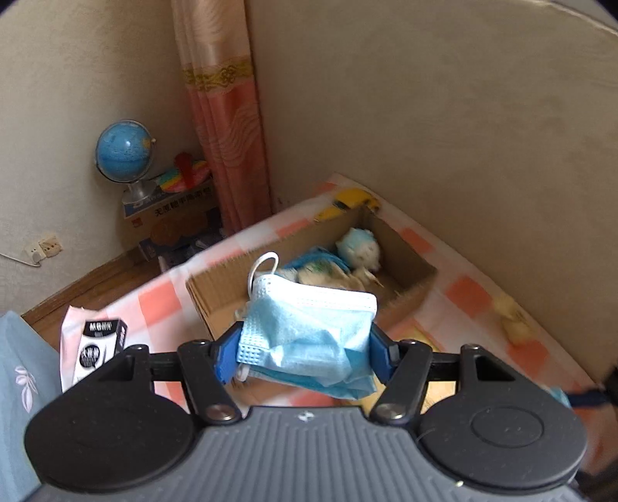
From the viewpoint of this shot, is the crumpled blue face mask located at <309, 332> under 200mm away?
yes
What's the z-distance of the pale blue plush toy located at <359, 251> from the camera? Measure in mm. No need to be exact.
329
the point at <425, 63> or the point at <209, 236> nearer to camera
point at <425, 63>
Guess how far the point at <153, 332> is from the lens. Measure in mm. No need to be exact.
315
Which one is farther, camera-wise: the point at <244, 363> or the point at <365, 131>?
point at <365, 131>
How far away does the point at <377, 156> sit from the point where this was shot? Measure in mm. No need to be exact.
445
Tell me how far into the scene the point at <275, 322> sits, measured from the camera. Measure in mm. No need to be exact.
124
how far the pale blue plush toy located at <359, 251> from the crumpled blue face mask located at <309, 332>
Measure in mm. No need to be exact.
220
